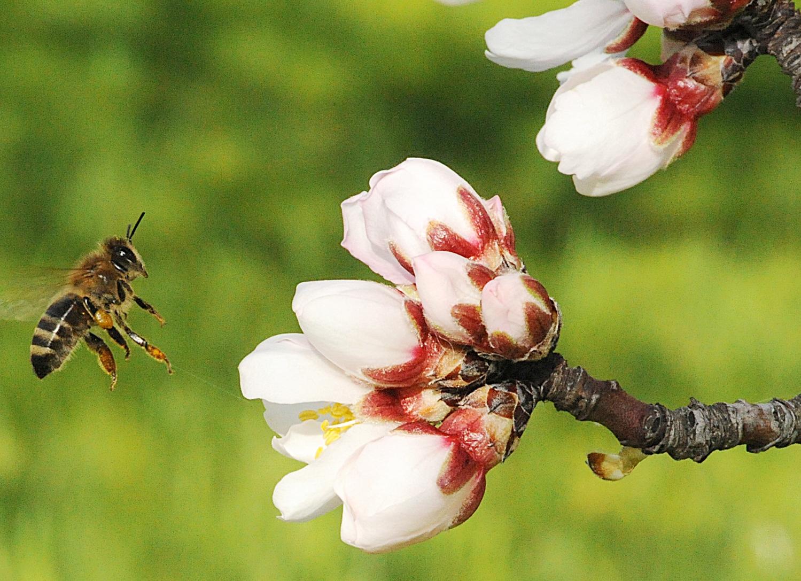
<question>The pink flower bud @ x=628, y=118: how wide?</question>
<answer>0.8 cm, roughly.</answer>
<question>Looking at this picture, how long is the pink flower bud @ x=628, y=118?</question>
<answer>I make the pink flower bud @ x=628, y=118 about 1.4 cm.</answer>
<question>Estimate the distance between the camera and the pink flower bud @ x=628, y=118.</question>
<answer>Looks like 11.7 cm.</answer>
